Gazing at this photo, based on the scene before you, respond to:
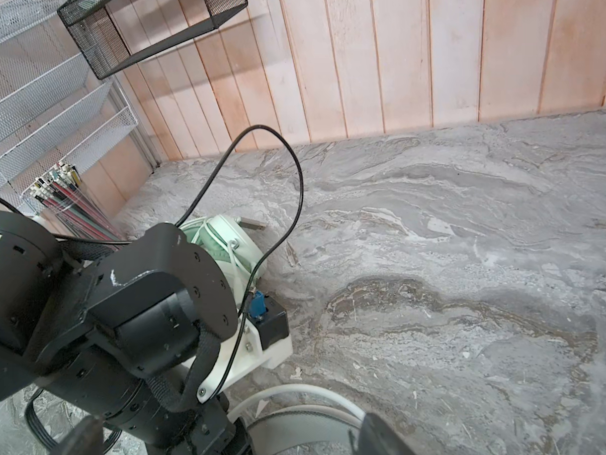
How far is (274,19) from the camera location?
2.040 feet

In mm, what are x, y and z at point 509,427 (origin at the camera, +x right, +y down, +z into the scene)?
(152, 144, 292)

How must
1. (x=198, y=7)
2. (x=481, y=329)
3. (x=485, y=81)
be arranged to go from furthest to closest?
(x=198, y=7) → (x=485, y=81) → (x=481, y=329)

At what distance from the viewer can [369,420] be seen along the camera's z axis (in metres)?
0.091

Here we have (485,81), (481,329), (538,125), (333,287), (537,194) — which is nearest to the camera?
(481,329)

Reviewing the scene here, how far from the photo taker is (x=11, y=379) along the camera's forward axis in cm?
13.7

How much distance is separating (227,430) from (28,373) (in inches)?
5.21

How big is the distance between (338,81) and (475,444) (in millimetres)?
552

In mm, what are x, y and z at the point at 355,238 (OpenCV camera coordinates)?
(63, 15, 478)

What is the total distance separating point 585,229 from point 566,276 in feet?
0.202

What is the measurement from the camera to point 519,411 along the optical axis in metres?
0.299

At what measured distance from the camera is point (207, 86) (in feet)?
2.446

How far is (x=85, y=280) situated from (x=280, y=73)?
0.602 meters

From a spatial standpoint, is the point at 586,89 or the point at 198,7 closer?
the point at 586,89

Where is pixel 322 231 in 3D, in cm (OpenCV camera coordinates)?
(2.1, 0.7, 50.6)

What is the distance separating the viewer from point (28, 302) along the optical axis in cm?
14.0

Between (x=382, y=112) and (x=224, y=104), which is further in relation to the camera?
(x=224, y=104)

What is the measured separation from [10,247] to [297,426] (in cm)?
26.5

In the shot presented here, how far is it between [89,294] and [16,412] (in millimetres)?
438

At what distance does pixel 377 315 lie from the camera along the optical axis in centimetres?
38.5

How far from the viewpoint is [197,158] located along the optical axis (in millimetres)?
833

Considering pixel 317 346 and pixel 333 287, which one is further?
pixel 333 287

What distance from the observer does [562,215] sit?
428mm
